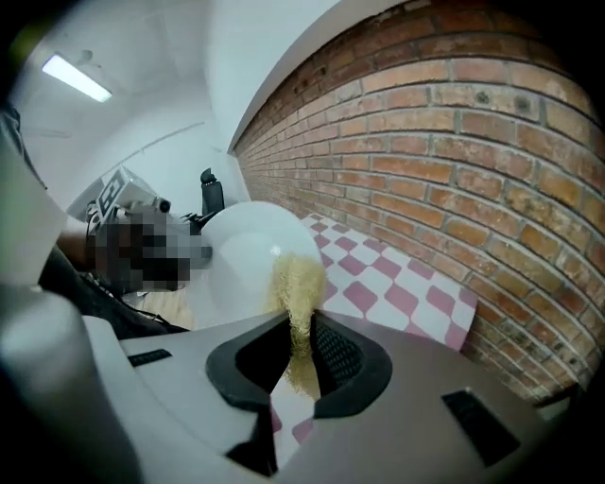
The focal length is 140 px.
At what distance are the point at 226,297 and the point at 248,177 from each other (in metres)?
2.400

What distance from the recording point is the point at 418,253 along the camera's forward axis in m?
0.372

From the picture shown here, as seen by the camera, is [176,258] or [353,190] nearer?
[176,258]

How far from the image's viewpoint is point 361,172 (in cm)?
44.1

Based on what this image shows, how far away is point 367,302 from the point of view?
1.064ft

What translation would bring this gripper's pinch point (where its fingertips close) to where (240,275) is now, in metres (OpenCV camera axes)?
(-0.055, -0.016, 0.031)

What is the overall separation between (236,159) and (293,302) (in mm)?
3064

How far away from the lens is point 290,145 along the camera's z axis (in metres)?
0.724

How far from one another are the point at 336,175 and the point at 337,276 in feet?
1.320

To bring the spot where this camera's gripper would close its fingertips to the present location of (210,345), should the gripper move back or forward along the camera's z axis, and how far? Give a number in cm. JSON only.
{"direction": "back", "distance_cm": 5.7}

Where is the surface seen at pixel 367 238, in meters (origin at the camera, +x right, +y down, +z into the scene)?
(0.260, -0.005, 0.532)

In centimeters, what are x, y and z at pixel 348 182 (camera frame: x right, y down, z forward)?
(18.2, -22.0, 51.3)

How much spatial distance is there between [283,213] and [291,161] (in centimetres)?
81.4

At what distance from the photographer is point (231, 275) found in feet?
0.455

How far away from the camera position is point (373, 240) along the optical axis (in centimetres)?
51.2

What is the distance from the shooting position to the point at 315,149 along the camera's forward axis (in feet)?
1.904

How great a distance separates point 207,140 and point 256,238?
10.233 ft

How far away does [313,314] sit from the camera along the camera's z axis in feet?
0.316

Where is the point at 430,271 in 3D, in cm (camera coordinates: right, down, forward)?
(38.9, 9.6, 33.7)

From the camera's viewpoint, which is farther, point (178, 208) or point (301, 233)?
point (178, 208)

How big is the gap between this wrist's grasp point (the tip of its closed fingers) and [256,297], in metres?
0.046

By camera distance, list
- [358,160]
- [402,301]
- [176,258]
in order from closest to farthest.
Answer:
[176,258]
[402,301]
[358,160]

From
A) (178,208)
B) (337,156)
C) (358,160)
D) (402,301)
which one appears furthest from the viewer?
(178,208)

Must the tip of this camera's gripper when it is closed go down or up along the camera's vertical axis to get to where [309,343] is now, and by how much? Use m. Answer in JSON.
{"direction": "down", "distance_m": 0.027}

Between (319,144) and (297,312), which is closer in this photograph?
(297,312)

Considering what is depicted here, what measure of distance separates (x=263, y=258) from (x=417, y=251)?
466mm

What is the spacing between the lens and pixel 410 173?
301 mm
